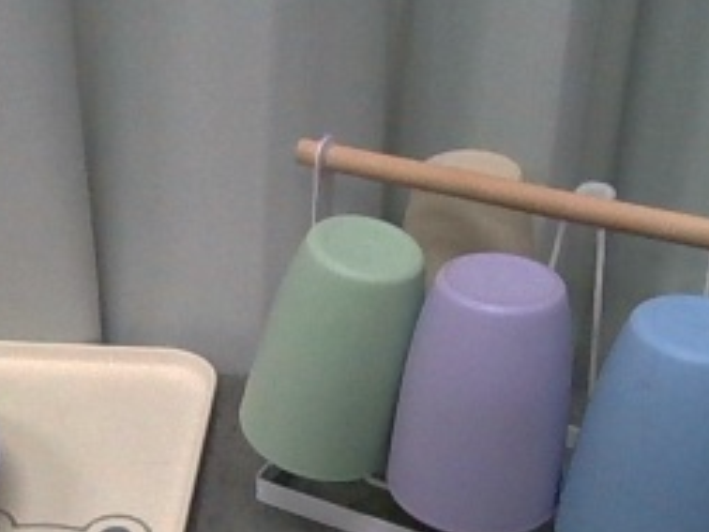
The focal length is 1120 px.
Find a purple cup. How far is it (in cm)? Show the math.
Location: (488, 378)
Opposite edges: (403, 382), (570, 408)
Size in the image = √((570 - 403)² + (408 - 382)²) = 169 px
Actual size ≈ 6.9 cm
Depth = focal length · actual size / size in the image = 1120 · 6.9 / 169 = 45.7 cm
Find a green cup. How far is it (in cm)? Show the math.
Location: (319, 406)
Opposite edges: (303, 477), (362, 219)
Size in the image = √((362 - 303)² + (477 - 219)²) = 265 px
Actual size ≈ 12.1 cm
Depth = focal length · actual size / size in the image = 1120 · 12.1 / 265 = 51.1 cm
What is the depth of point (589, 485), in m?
0.45
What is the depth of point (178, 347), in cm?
72.2
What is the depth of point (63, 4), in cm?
60.1
